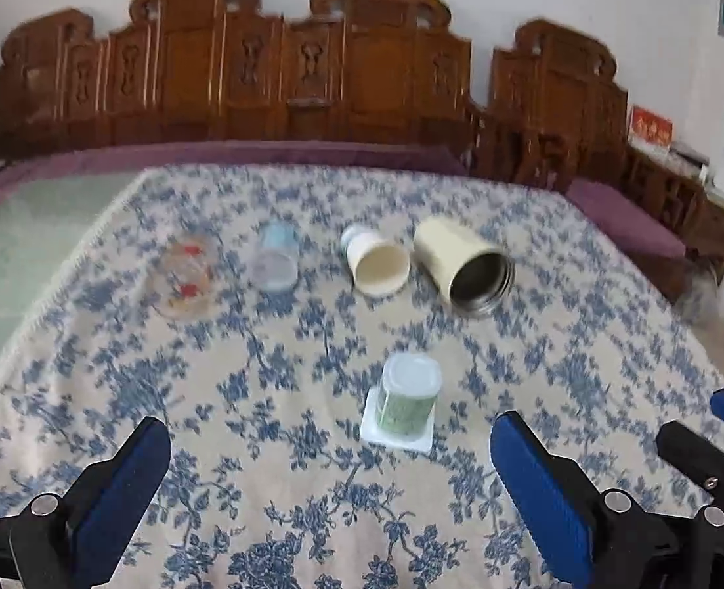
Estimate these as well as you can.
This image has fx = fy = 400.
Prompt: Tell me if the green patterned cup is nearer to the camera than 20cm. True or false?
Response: false

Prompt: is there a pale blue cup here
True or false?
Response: true

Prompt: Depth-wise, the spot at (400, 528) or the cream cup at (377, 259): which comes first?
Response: the spot at (400, 528)

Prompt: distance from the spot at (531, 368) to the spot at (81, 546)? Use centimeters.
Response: ~43.9cm

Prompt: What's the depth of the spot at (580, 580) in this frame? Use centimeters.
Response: ~5.8cm

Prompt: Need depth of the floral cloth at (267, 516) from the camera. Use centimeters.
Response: ~25.8cm

